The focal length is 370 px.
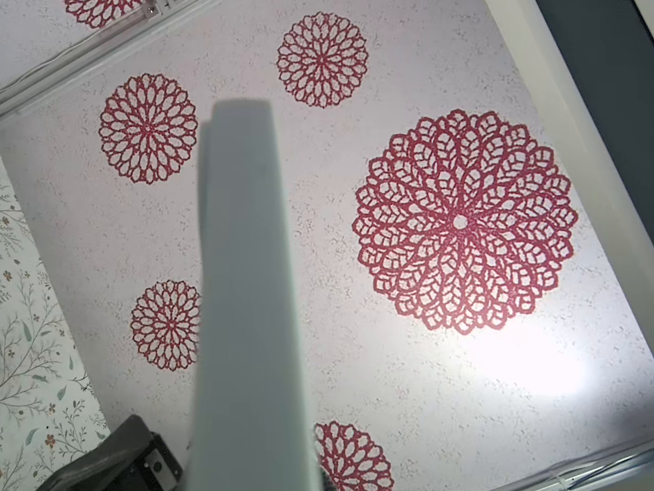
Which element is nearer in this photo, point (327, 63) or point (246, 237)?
point (246, 237)

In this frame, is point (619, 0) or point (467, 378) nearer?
point (467, 378)

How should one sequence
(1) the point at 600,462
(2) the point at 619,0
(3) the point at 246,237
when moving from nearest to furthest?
(3) the point at 246,237 < (1) the point at 600,462 < (2) the point at 619,0

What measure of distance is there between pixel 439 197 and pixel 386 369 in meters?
0.316

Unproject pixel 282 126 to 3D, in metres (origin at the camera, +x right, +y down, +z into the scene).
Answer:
(-0.092, -0.217, 0.717)

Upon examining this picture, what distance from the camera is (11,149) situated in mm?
640

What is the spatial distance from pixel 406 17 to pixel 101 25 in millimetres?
579

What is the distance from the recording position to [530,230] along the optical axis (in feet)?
2.538

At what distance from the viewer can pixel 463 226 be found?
0.758 meters

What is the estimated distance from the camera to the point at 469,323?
758 millimetres

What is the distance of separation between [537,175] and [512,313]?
0.235 m

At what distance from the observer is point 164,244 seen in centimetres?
68.6

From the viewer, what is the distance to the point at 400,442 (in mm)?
740

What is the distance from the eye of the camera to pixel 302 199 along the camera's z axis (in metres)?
0.721

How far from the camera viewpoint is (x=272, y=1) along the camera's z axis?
0.716 m

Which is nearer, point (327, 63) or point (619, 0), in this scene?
point (327, 63)

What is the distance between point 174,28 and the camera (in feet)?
2.258

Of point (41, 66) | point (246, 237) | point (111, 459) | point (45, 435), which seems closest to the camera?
point (246, 237)

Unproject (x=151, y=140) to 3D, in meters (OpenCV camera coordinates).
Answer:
(-0.354, -0.201, 0.684)

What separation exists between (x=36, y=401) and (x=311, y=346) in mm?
470

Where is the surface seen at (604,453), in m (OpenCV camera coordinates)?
(0.461, 0.338, 0.777)

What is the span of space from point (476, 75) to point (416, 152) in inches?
6.53

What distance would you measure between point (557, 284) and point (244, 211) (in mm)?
828
